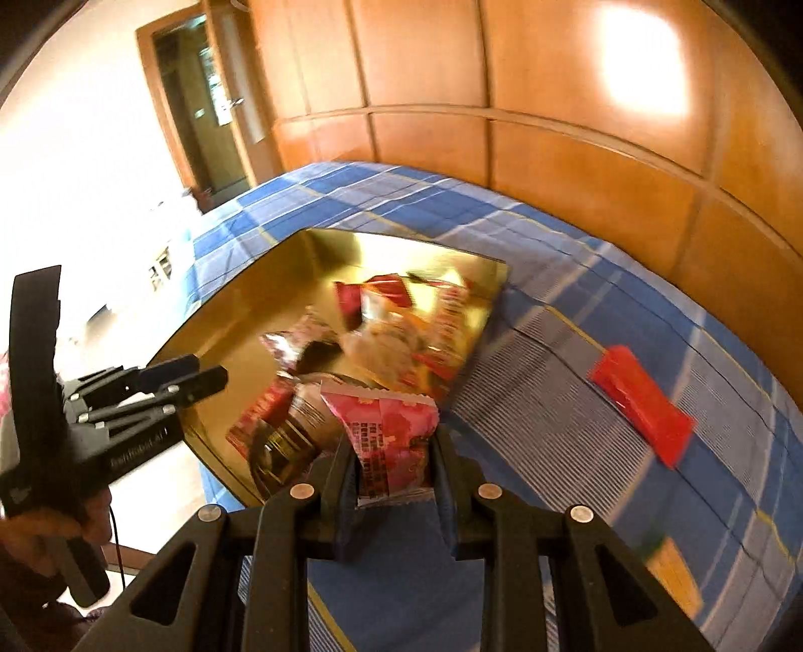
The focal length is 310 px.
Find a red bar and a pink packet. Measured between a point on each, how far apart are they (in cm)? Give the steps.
Red bar: at (643, 406), depth ~ 19.4 cm
Pink packet: at (387, 427), depth ~ 10.0 cm
Difference in the image plane ~ 21.3 cm
Depth difference = 19.4 - 10.0 = 9.4 cm
Distance = sqrt(difference in the image plane**2 + depth difference**2) = sqrt(21.3**2 + 9.4**2) = 23.3 cm
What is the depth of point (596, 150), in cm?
31.3
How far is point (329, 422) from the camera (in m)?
0.209
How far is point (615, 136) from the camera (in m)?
0.273
